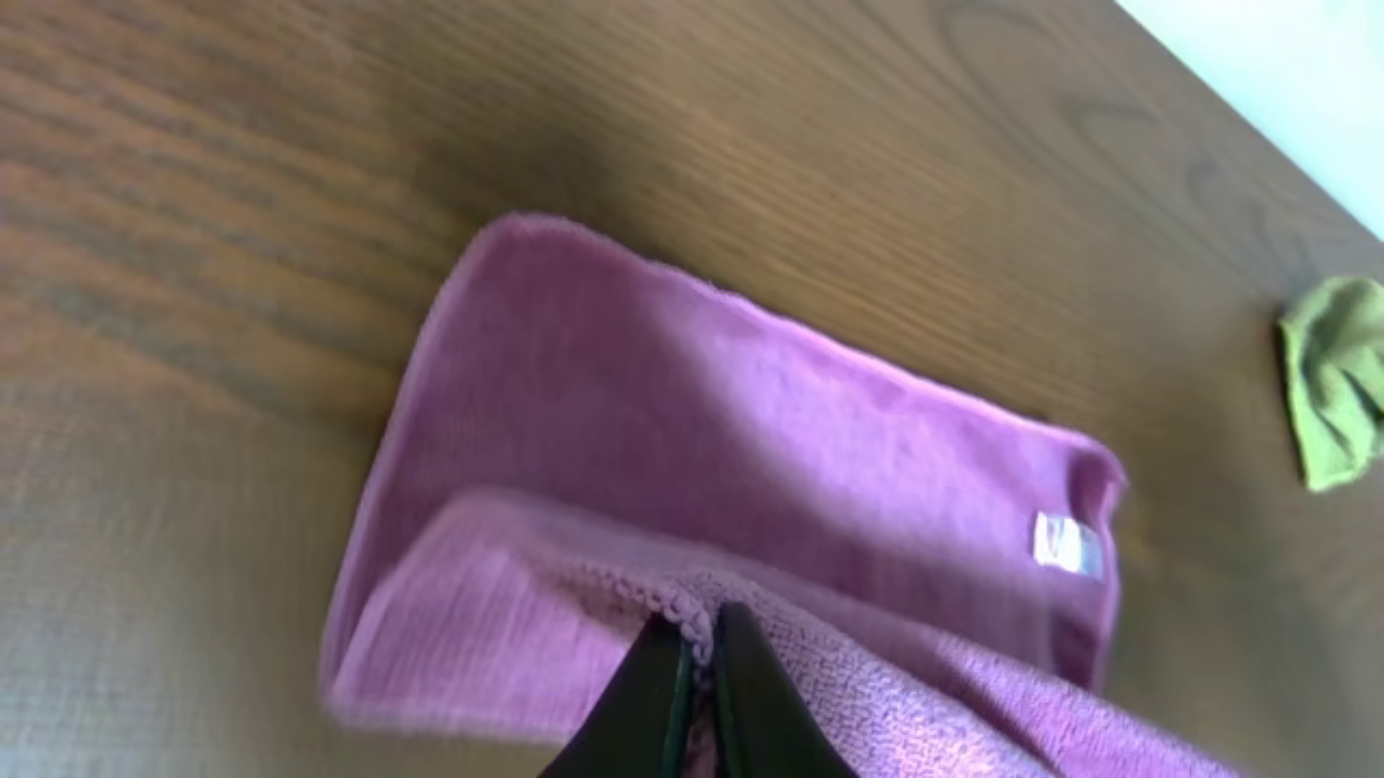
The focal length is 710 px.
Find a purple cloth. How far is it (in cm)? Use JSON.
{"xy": [656, 454], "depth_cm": 21.4}
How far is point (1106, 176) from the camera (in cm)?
40.2
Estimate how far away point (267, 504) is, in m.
0.163
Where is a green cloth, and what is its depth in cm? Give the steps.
Location: (1333, 323)
Opposite edges: (1332, 279), (1332, 485)
Apparent size = 485 - 279 = 206 px
Actual size ≈ 15.0 cm
Distance from the camera = focal length * actual size / apparent size = 710 * 15.0 / 206 = 51.7 cm
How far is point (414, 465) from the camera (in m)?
0.178
